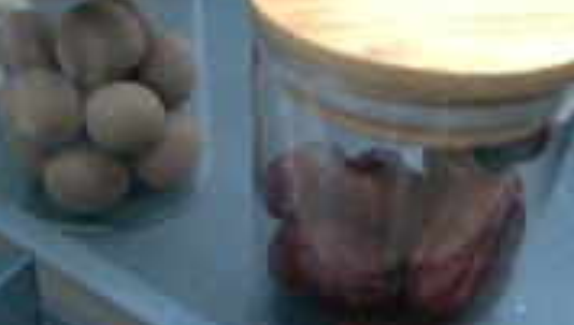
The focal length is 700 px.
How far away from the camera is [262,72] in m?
0.115

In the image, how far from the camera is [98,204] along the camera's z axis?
0.176m

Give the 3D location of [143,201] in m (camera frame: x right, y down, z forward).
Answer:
(-0.037, 0.010, 0.181)

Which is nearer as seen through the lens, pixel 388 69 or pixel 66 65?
pixel 388 69

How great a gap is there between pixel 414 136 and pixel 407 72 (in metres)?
0.012

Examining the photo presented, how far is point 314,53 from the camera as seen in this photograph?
10.1 centimetres

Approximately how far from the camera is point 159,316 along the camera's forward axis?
13.4cm

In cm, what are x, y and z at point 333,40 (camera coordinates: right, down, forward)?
(0.6, -1.7, 10.1)

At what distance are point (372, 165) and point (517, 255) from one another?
0.128ft

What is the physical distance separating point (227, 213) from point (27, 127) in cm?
5.5

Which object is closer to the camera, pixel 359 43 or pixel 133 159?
pixel 359 43

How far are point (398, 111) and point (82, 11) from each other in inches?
3.13

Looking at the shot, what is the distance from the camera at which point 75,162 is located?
17.3cm

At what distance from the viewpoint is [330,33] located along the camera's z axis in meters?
0.102

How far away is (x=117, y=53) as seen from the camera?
0.158m

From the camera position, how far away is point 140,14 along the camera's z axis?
0.156m

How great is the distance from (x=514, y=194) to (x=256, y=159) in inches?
1.81

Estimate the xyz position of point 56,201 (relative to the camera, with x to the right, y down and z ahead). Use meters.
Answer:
(-0.058, 0.010, 0.178)

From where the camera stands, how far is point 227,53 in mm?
263
